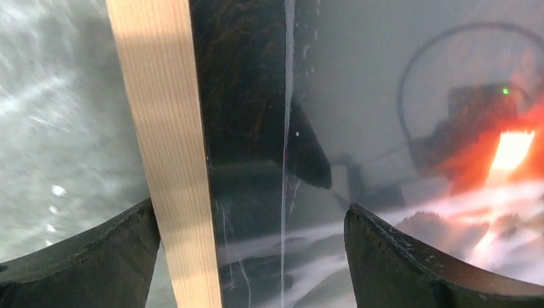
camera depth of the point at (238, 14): 115 mm.
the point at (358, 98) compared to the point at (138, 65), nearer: The point at (138, 65).
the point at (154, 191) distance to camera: 124 mm.
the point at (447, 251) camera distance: 212 mm.
